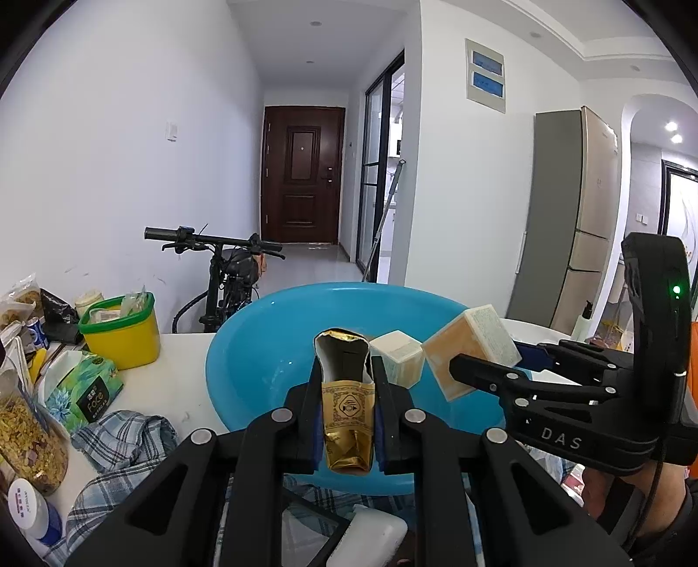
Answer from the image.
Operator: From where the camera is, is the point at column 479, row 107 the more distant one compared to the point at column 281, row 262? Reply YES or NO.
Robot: NO
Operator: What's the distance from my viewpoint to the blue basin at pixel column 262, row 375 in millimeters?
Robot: 301
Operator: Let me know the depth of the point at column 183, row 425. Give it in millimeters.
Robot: 249
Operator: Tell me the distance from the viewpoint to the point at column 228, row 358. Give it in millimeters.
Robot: 241
